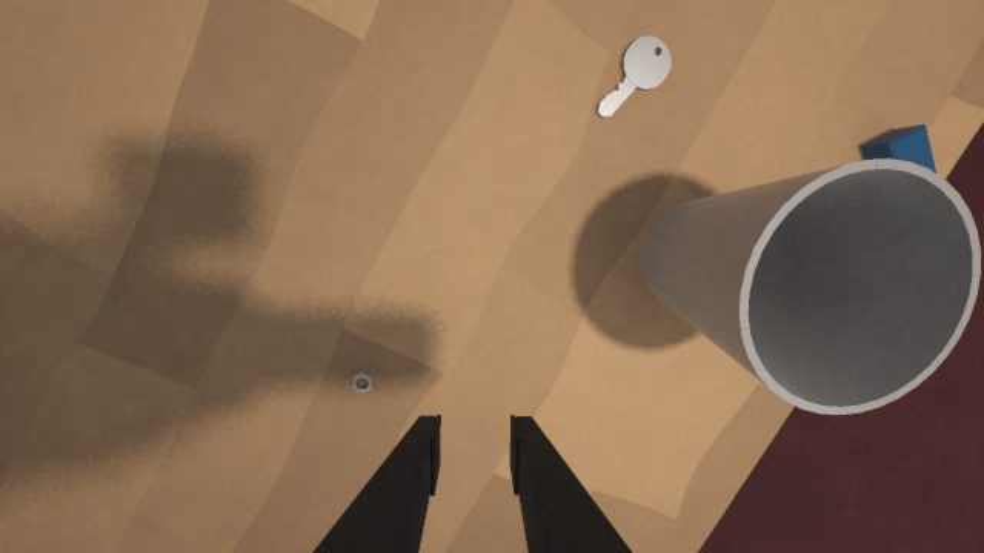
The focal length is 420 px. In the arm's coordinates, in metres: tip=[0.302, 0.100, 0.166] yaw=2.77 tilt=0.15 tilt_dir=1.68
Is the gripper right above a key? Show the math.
Key: at (638, 71)
Where the gripper would land: (462, 324)
Gap right in the picture ≈ 0.086 m
Gap up in the picture ≈ 0.130 m
Picture right, in the arm's axes = (cos(yaw), sin(yaw)) = (cos(2.77), sin(2.77)) = (-0.932, 0.363)
Picture up, in the arm's axes = (-sin(yaw), cos(yaw)) = (-0.363, -0.932)
Move = gap right × picture right + gap up × picture up = 0.086 × (-0.932, 0.363) + 0.130 × (-0.363, -0.932) = (-0.127, -0.090) m
Goal = tip + move = (0.302, 0.100) + (-0.127, -0.090) = (0.175, 0.010) m
Distance to move = √((-0.127)² + (-0.090)²) = 0.156 m
Lined up (within 0.02 m)? 0.156 ≥ 0.02, so no
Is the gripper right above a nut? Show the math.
Nut: at (359, 386)
Where the gripper would land: (462, 324)
Gap right in the picture ≈ -0.055 m
Gap up in the picture ≈ -0.032 m
Picture right, in the arm's axes = (cos(yaw), sin(yaw)) = (cos(2.77), sin(2.77)) = (-0.932, 0.363)
Picture up, in the arm's axes = (-sin(yaw), cos(yaw)) = (-0.363, -0.932)
Move = gap right × picture right + gap up × picture up = -0.055 × (-0.932, 0.363) + (-0.032) × (-0.363, -0.932) = (0.063, 0.010) m
Goal = tip + move = (0.302, 0.100) + (0.063, 0.010) = (0.365, 0.110) m
Distance to move = √(0.063² + 0.010²) = 0.064 m
Lined up (within 0.02 m)? 0.064 ≥ 0.02, so no
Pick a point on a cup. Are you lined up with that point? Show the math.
Cup: at (824, 280)
Where the gripper would land: (462, 324)
Gap right in the picture ≈ 0.158 m
Gap up in the picture ≈ 0.034 m
Picture right, in the arm's axes = (cos(yaw), sin(yaw)) = (cos(2.77), sin(2.77)) = (-0.932, 0.363)
Picture up, in the arm's axes = (-sin(yaw), cos(yaw)) = (-0.363, -0.932)
Move = gap right × picture right + gap up × picture up = 0.158 × (-0.932, 0.363) + 0.034 × (-0.363, -0.932) = (-0.160, 0.026) m
Goal = tip + move = (0.302, 0.100) + (-0.160, 0.026) = (0.142, 0.126) m
Distance to move = √((-0.160)² + 0.026²) = 0.162 m
Lined up (within 0.02 m)? 0.162 ≥ 0.02, so no
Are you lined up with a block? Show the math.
Block: at (903, 146)
Where the gripper would land: (462, 324)
Gap right in the picture ≈ 0.222 m
Gap up in the picture ≈ 0.096 m
Picture right, in the arm's axes = (cos(yaw), sin(yaw)) = (cos(2.77), sin(2.77)) = (-0.932, 0.363)
Picture up, in the arm's axes = (-sin(yaw), cos(yaw)) = (-0.363, -0.932)
Move = gap right × picture right + gap up × picture up = 0.222 × (-0.932, 0.363) + 0.096 × (-0.363, -0.932) = (-0.242, -0.009) m
Goal = tip + move = (0.302, 0.100) + (-0.242, -0.009) = (0.060, 0.091) m
Distance to move = √((-0.242)² + (-0.009)²) = 0.242 m
Lined up (within 0.02 m)? 0.242 ≥ 0.02, so no
